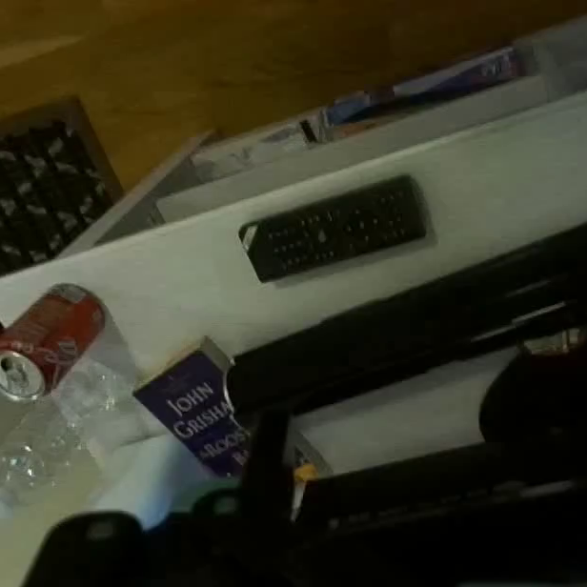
> In image coordinates where y increases downward, which object has the bigger y value: the black soundbar or the black remote? Answer in JSON.
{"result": "the black soundbar"}
> Scrolling through this picture from its lower end, which of the black soundbar or the black remote do you come across first? Answer in JSON.
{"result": "the black soundbar"}
> For a person standing where the camera is and facing the same way, which hand, left or right, is nearer to the black soundbar? Answer in JSON.
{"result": "right"}
> For the book to have a smaller x coordinate than the black soundbar, which way must the x-axis increase across the image: right or left? Answer in JSON.
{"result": "right"}
> Would rotating the camera to the left push the book further from the centre of view? Answer in JSON.
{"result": "no"}
